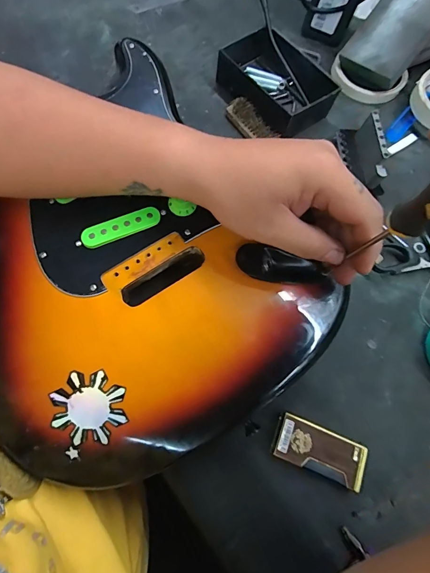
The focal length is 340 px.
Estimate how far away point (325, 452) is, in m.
0.272
